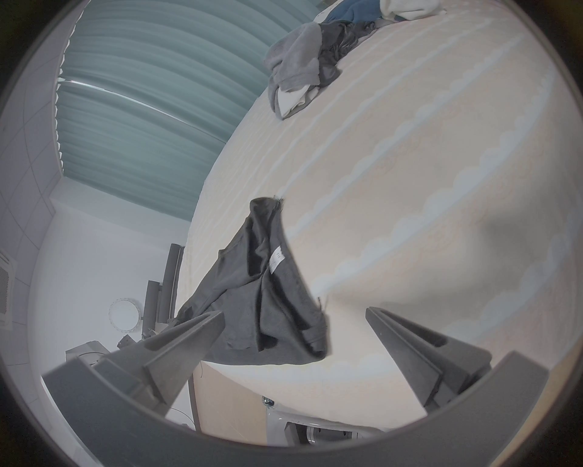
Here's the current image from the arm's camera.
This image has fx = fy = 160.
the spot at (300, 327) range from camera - 12.8 centimetres
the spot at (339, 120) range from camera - 18.3 centimetres
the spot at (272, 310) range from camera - 15.0 centimetres
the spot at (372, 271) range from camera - 10.8 centimetres
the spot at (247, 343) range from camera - 17.2 centimetres
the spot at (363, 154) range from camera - 14.2 centimetres
